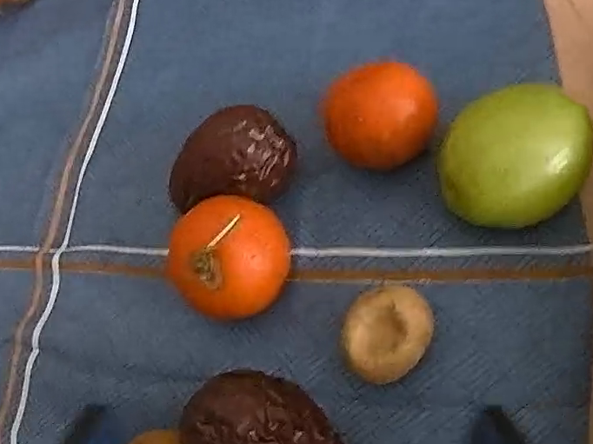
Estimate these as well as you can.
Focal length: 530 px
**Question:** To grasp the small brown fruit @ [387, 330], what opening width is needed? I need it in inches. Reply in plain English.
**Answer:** To fit around the small brown fruit @ [387, 330], the fingers should spread 0.9 inches.

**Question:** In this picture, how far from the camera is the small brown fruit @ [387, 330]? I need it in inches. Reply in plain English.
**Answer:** From the lens, the small brown fruit @ [387, 330] is about 5.2 inches away.

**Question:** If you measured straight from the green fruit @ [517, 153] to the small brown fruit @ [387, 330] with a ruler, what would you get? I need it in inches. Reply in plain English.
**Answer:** The distance from the green fruit @ [517, 153] to the small brown fruit @ [387, 330] is 2.3 inches.

